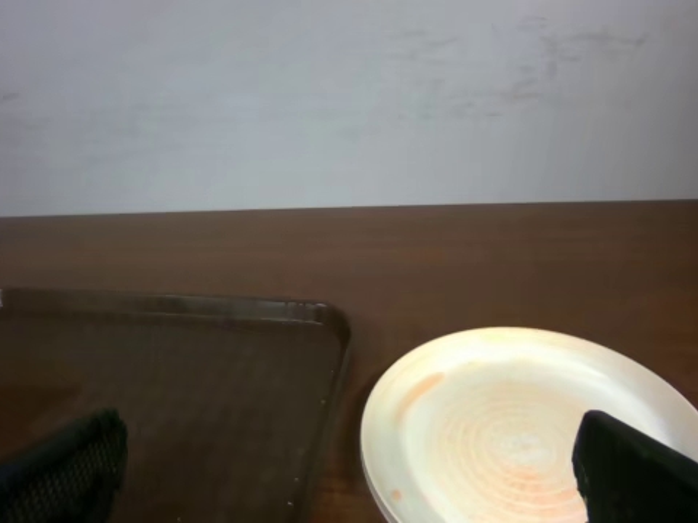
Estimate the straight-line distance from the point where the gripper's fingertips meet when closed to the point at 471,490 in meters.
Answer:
0.200

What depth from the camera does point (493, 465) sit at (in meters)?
0.272

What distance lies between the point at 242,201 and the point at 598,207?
457 mm

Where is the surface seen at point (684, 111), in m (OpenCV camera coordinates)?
(0.374, -0.168, 0.522)

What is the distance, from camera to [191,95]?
1.908ft

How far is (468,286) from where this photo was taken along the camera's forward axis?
444 millimetres

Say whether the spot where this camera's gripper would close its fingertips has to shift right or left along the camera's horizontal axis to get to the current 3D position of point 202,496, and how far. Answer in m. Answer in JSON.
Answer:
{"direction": "left", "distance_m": 0.085}

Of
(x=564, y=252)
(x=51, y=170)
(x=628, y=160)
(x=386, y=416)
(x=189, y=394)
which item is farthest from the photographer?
(x=51, y=170)

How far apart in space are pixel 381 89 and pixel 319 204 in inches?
6.72

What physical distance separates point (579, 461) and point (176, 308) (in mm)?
411

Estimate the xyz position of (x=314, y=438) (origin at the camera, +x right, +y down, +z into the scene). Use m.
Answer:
(-0.022, 0.115, 0.306)

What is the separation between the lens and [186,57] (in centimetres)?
55.8

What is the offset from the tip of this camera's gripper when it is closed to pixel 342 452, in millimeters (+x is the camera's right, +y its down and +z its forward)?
(-4, 85, 200)

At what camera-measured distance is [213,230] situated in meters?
0.605

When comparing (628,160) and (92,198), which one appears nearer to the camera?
(628,160)

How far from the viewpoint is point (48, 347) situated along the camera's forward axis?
1.356 feet

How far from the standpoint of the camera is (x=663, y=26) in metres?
0.482

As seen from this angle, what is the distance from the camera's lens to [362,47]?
1.733 ft

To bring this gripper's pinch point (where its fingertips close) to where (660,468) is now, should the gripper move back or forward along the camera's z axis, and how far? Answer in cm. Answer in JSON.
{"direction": "back", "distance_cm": 2.5}

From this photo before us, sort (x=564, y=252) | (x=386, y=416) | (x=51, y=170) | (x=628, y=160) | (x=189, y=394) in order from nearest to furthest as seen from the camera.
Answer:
(x=386, y=416)
(x=189, y=394)
(x=564, y=252)
(x=628, y=160)
(x=51, y=170)

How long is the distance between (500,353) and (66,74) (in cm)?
60.7

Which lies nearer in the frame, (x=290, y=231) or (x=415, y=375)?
(x=415, y=375)

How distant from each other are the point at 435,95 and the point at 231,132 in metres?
0.257

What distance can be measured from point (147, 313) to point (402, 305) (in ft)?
0.793

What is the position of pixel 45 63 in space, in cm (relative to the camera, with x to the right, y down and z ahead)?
(-37.9, -24.8, 58.2)

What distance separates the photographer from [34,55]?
1.897 ft

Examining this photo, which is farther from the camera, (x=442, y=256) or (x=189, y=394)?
(x=442, y=256)
